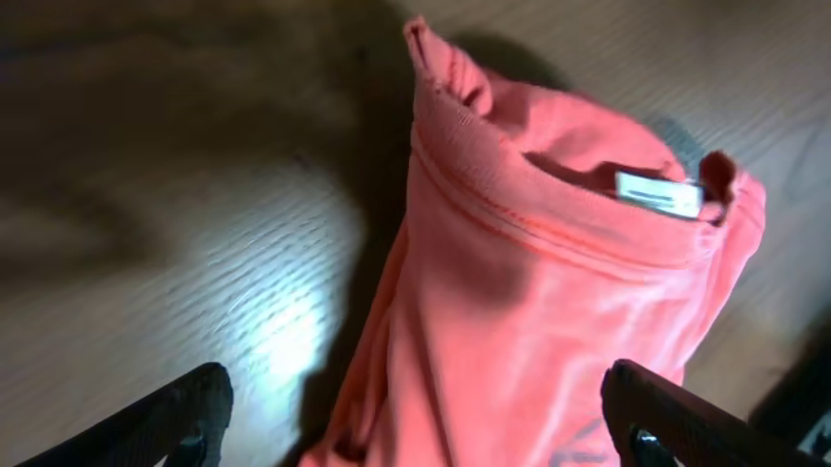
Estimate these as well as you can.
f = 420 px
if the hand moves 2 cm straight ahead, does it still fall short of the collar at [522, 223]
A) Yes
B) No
A
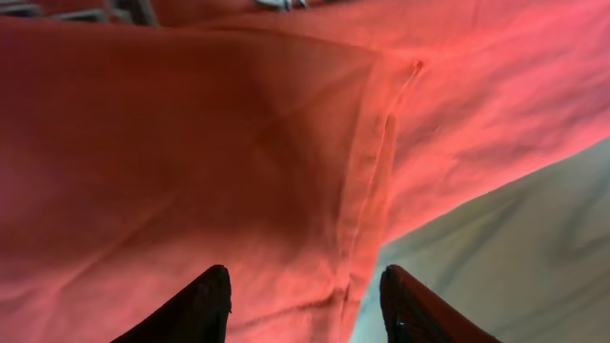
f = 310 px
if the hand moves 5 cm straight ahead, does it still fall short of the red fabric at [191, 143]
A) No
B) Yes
A
